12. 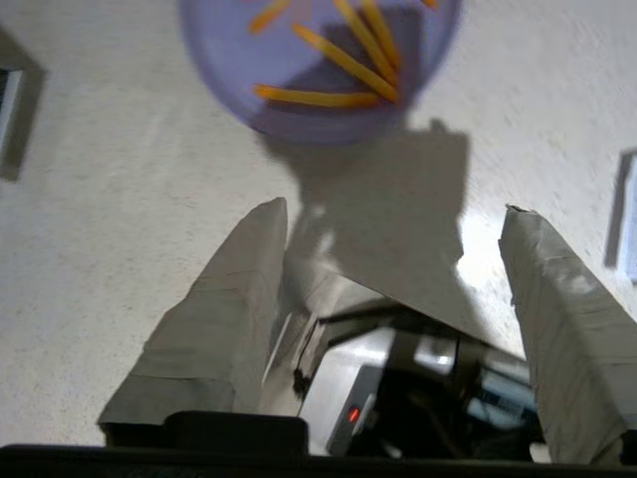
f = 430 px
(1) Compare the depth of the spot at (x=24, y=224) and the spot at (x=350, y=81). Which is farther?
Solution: spot at (x=24, y=224)
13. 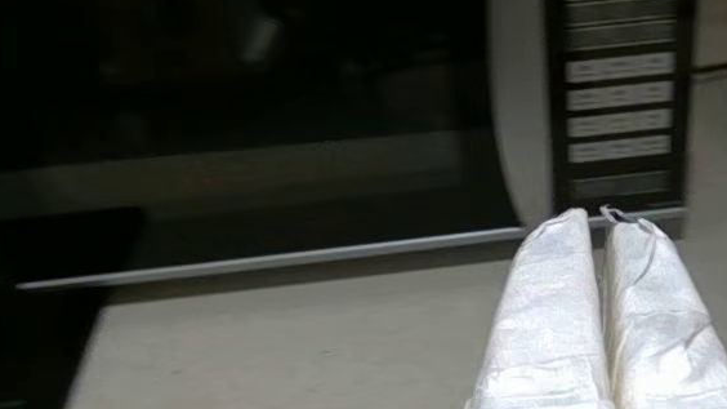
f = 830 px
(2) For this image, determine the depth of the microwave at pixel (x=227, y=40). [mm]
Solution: 524
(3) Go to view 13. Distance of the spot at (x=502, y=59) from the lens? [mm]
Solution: 514
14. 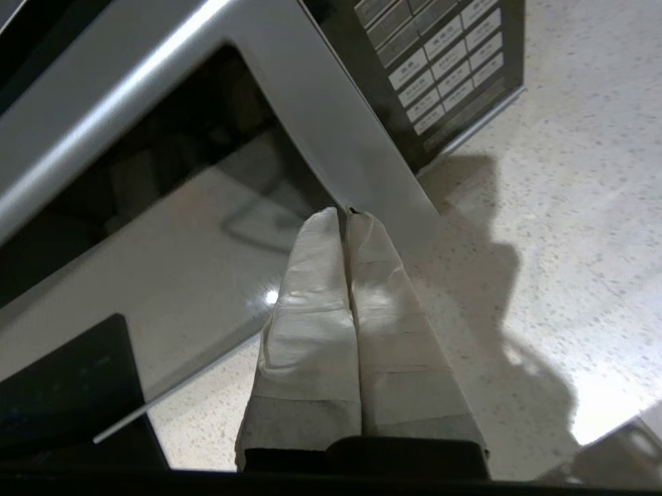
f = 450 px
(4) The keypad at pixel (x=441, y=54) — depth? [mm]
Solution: 240
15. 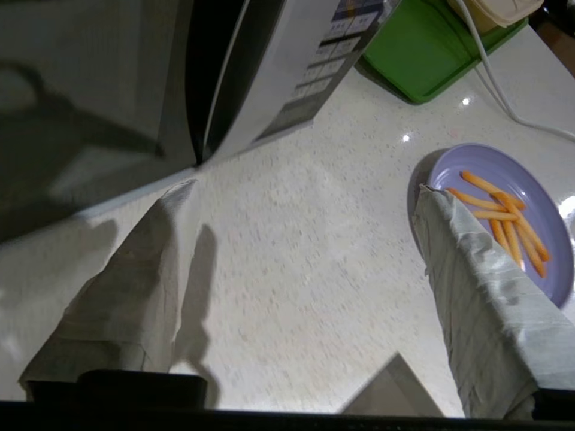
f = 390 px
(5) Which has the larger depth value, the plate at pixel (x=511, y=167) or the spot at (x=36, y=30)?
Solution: plate at pixel (x=511, y=167)
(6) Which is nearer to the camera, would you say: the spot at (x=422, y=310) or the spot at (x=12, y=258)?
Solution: spot at (x=12, y=258)
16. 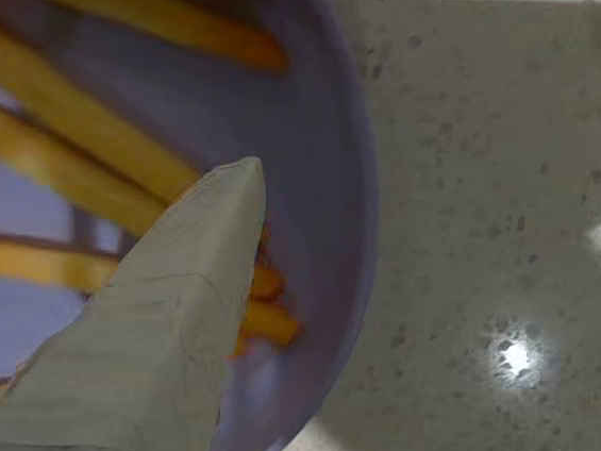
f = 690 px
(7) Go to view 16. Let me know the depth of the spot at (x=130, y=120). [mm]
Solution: 185
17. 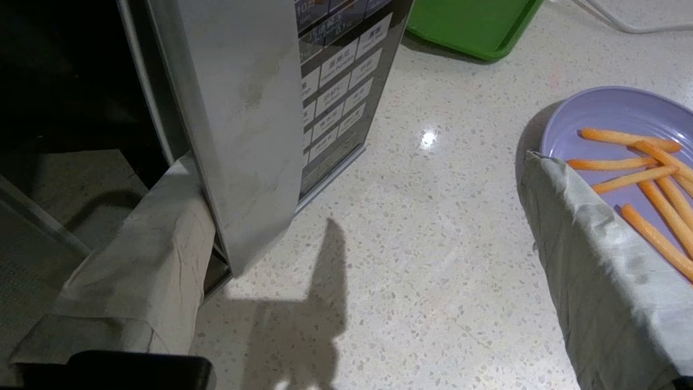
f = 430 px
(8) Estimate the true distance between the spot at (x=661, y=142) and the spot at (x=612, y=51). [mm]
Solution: 119
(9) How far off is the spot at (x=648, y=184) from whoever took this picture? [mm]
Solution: 335
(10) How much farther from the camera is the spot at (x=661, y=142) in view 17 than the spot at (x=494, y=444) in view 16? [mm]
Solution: 156
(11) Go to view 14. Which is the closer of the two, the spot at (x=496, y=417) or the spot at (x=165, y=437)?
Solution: spot at (x=496, y=417)
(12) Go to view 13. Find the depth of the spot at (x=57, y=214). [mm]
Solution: 597
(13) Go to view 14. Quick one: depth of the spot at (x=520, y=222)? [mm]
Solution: 340
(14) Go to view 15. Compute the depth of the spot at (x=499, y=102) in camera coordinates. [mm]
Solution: 534
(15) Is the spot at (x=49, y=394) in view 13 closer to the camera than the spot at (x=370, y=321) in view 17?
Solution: no
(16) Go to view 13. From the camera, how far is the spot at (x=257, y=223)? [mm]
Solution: 593
